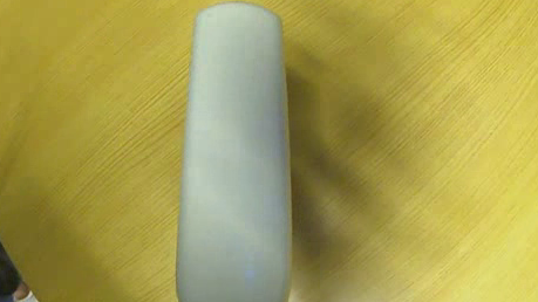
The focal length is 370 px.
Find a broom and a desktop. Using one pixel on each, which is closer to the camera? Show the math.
Broom: pixel (232, 196), depth ~ 10.4 cm
Desktop: pixel (472, 137), depth ~ 21.6 cm
Compare the depths: 10.4 < 21.6
Closer to the camera: broom
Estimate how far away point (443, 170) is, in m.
0.218
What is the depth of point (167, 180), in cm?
25.2
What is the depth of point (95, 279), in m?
0.251
